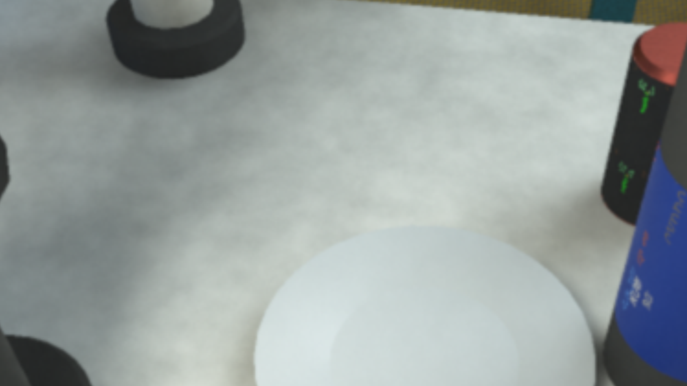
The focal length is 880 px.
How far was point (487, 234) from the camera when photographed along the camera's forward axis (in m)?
0.572

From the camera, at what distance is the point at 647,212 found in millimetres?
408

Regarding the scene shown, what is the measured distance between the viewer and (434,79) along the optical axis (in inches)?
27.54

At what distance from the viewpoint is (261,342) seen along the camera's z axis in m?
0.494

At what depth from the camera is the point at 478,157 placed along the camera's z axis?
629 millimetres

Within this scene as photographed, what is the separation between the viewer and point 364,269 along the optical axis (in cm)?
53.9

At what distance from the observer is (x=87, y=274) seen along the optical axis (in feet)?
1.842

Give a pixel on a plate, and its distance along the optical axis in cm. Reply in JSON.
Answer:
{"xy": [421, 355], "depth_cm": 49.8}
